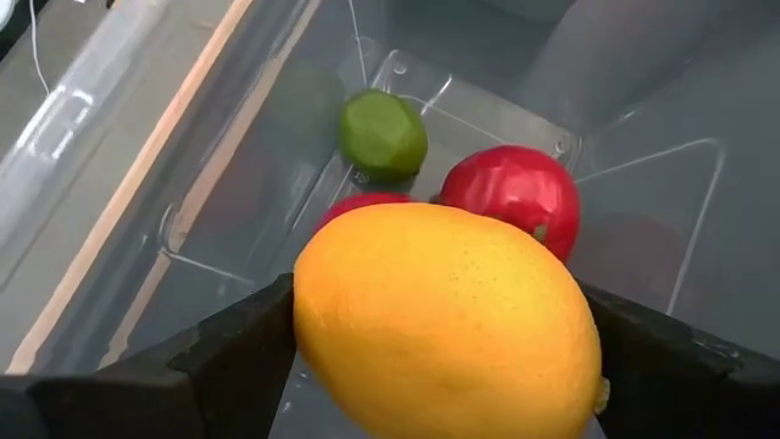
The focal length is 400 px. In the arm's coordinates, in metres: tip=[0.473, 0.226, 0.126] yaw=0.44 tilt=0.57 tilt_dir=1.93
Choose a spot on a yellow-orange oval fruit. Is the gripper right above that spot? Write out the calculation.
Yellow-orange oval fruit: pixel (445, 317)
Spot straight below the gripper: (430, 291)
Offset right in the image ≈ -0.002 m
Offset up in the image ≈ -0.006 m
Image right, in the arm's axes = (cos(yaw), sin(yaw)) = (cos(0.44), sin(0.44)) = (0.905, 0.426)
Image up, in the arm's axes = (-sin(yaw), cos(yaw)) = (-0.426, 0.905)
Move = offset right * image right + offset up * image up = -0.002 * (0.905, 0.426) + (-0.006) * (-0.426, 0.905) = (0.001, -0.006) m
Goal = tip + move = (0.473, 0.226) + (0.001, -0.006) = (0.474, 0.220) m
Length of the move = sqrt(0.001^2 + (-0.006)^2) = 0.006 m
Lined up (within 0.02 m)? 0.006 < 0.02, so yes
